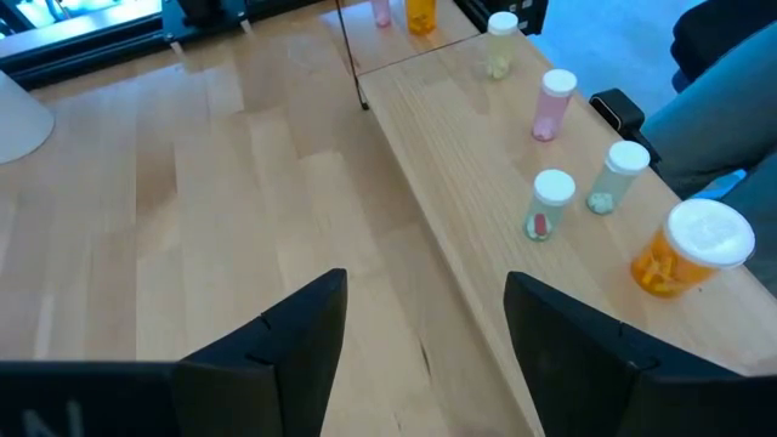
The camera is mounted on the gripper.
Along the approach axis, how far is the small white-capped bottle at pixel (554,182) ahead of the jaws?
16.5 centimeters
Project the fingertip-to-white cap at pixel (710,236) vector onto the approach axis: how long is it?
11.7 centimeters
Is the target, the white cap at pixel (710,236), left or right of where the fingers are?
right
In this wrist-cam shot, is the small white-capped bottle at pixel (554,182) on the left or the right side of the fingers?
right
